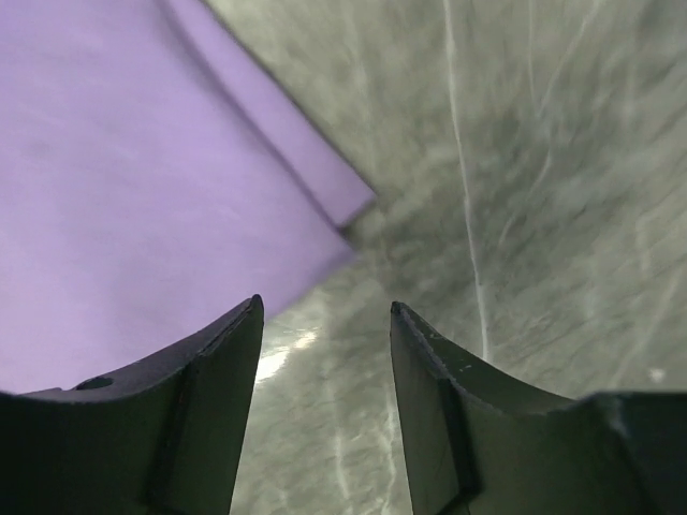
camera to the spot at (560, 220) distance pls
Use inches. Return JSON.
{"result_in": 8}
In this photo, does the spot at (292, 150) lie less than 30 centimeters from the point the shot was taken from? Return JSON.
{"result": true}
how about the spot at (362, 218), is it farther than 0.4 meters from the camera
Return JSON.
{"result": false}
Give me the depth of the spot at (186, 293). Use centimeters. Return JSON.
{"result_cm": 19}
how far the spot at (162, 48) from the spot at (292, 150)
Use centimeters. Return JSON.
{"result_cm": 7}
